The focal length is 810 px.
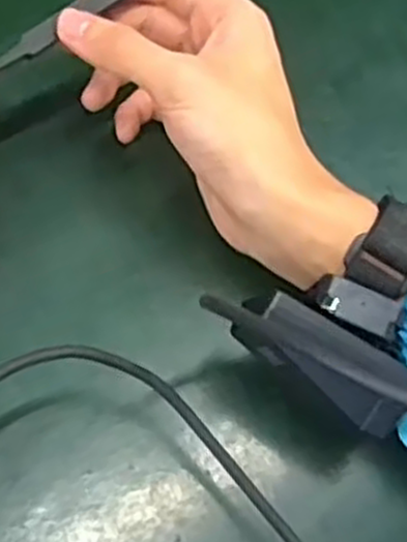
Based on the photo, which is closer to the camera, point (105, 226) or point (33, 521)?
point (33, 521)

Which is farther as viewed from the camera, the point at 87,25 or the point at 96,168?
the point at 96,168

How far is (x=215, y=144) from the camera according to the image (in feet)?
1.075

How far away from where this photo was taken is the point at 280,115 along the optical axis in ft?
1.113

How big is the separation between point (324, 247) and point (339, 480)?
10.2 cm

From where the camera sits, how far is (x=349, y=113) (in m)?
0.429

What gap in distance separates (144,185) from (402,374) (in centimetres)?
15.2

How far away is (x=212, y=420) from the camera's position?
35.4cm

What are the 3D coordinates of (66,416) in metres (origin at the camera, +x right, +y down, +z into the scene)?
(-0.059, 0.063, 0.345)

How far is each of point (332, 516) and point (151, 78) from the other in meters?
0.196

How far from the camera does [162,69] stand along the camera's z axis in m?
0.326

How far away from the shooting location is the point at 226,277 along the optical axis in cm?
37.8

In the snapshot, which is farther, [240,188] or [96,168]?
[96,168]

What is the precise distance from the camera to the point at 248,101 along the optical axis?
13.02 inches

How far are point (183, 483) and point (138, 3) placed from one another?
0.215 meters

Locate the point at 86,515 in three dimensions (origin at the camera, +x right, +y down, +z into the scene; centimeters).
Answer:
(-4.8, 10.1, 32.9)

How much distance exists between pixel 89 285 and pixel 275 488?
121mm

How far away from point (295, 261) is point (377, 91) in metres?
0.140

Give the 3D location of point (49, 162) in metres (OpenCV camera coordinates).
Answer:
(-0.075, -0.053, 0.393)

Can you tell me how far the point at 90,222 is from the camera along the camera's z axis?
384mm

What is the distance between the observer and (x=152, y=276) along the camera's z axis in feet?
1.231
